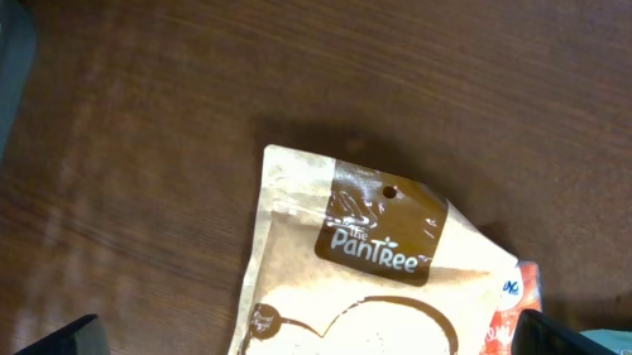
If the gripper moves 20 centimetres in the direction it points, is it still short of the brown snack bag located at (x=376, y=273), or not? True or false?
False
For the brown snack bag located at (x=376, y=273), what's the left/right correction for the gripper, in cm?
right: 3.8
